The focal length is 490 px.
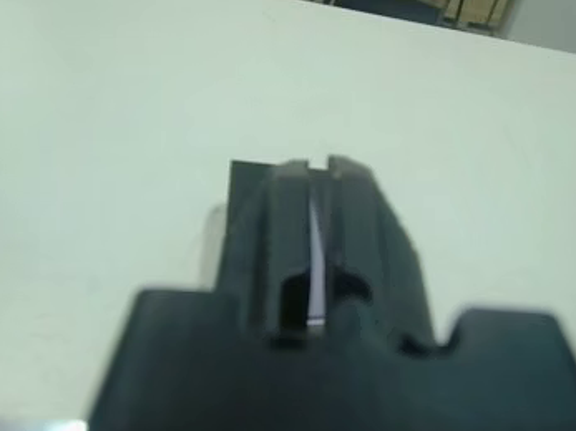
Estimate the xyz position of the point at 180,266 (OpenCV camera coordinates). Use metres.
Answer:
(-0.044, 0.021, 0.205)

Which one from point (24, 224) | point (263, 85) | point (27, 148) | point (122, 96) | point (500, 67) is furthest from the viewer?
point (500, 67)

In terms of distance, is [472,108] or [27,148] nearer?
[27,148]

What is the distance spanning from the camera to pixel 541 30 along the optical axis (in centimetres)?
239.6

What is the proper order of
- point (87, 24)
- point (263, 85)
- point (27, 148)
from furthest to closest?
point (87, 24) → point (263, 85) → point (27, 148)

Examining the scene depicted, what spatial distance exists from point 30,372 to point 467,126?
0.33 m

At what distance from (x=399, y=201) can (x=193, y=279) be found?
12.7cm

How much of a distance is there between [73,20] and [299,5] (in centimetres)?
27.8

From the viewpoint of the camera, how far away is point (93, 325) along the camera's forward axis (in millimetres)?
176

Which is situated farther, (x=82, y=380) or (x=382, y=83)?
(x=382, y=83)

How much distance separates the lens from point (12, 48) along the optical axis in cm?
36.1

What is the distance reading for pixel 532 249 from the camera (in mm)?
252

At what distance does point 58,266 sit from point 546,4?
2752mm

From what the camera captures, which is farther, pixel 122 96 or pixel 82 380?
pixel 122 96

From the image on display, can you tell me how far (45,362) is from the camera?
16.1cm

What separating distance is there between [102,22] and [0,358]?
1.186ft

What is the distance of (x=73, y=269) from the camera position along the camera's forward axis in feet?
0.64

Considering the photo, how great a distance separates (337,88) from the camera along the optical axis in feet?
1.30

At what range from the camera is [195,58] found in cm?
40.1

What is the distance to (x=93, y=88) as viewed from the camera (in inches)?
12.95

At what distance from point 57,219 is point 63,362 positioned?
7.8 cm

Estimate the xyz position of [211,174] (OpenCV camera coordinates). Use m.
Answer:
(-0.041, -0.022, 0.265)

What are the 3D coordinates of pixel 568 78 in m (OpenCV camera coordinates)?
(0.311, -0.152, 0.527)
